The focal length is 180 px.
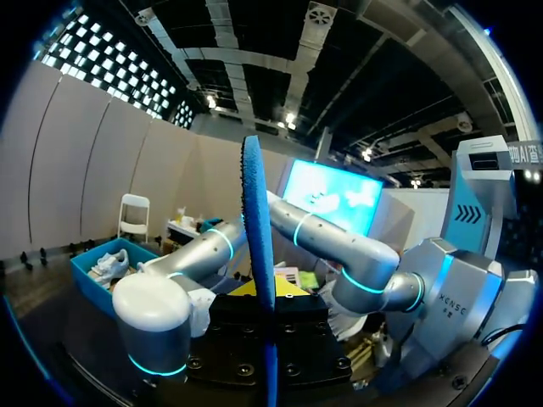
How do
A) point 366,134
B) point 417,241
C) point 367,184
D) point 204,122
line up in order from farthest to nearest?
point 204,122 > point 366,134 > point 417,241 > point 367,184

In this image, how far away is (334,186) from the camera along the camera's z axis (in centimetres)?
180.7

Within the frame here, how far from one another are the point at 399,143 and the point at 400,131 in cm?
78.4

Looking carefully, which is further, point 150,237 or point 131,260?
point 150,237

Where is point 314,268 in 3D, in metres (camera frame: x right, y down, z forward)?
(0.568, 0.782, 2.171)

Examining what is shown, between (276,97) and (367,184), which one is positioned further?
(276,97)

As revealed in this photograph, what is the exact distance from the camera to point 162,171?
228.5 cm

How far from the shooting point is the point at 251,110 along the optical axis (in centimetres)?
662.4

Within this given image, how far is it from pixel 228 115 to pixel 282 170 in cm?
604.6

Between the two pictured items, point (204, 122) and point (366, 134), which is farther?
point (204, 122)

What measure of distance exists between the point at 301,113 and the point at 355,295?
7036 mm

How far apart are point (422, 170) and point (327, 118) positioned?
14.830 feet

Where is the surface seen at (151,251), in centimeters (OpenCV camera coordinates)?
(-75.3, 27.8, 93.6)

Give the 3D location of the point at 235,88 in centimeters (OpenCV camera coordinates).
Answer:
(-124.2, -425.7, 531.7)

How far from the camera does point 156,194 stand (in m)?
2.316

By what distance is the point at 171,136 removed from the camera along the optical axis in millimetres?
2217

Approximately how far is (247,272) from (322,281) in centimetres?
103.2

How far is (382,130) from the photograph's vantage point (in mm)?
4934

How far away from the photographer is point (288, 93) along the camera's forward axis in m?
4.966

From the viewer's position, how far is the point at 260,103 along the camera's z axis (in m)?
6.075

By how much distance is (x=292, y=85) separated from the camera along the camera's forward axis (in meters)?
4.443

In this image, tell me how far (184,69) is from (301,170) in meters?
6.180

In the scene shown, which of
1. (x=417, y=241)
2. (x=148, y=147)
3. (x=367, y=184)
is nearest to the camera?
(x=367, y=184)
